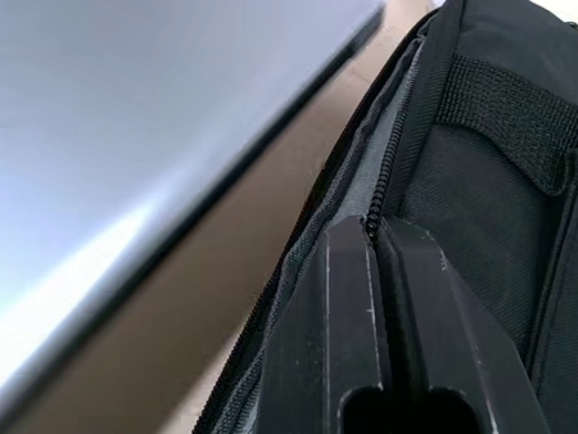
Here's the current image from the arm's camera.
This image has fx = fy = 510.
Would the point at (374, 297) be more than 4cm from the camera in this shot? Answer: Yep.
Can you tell how far the point at (477, 329) is from the camera? Reply in plain English. Answer: Roughly 6.4cm.
Which has more distance from the camera: the point at (454, 330) or the point at (415, 7)? Reply in plain English. Answer: Looks like the point at (415, 7).
How far away from the viewer does the point at (303, 367) sit? Reply in plain English. Answer: About 6.1cm.
So how far away from us is the point at (465, 156) in this picture? Reply in plain English. Answer: 13.5cm or so.
